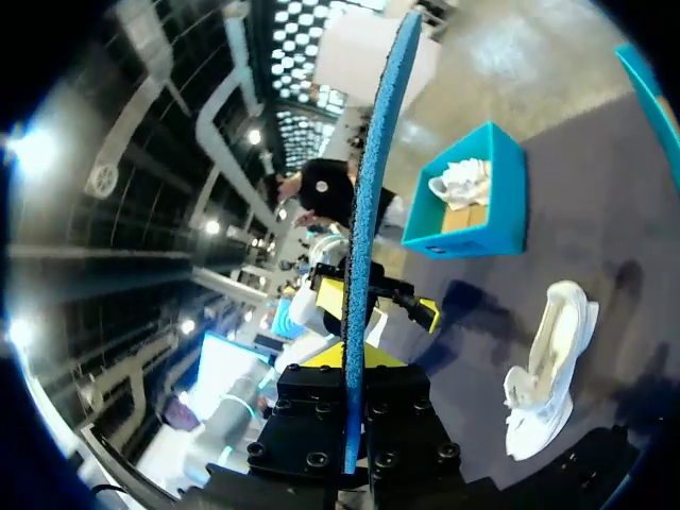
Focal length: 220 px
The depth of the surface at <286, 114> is 241.2 in.
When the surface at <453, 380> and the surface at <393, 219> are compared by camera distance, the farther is the surface at <393, 219>.
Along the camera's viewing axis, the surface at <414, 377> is 3.0 in out.
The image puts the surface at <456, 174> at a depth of 21.8 in.
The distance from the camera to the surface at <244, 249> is 280.9 in.
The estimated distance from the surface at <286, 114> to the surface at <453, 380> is 321.1 in.
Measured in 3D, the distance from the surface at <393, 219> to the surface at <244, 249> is 278.3 in.
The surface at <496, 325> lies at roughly 16.0 in from the camera.
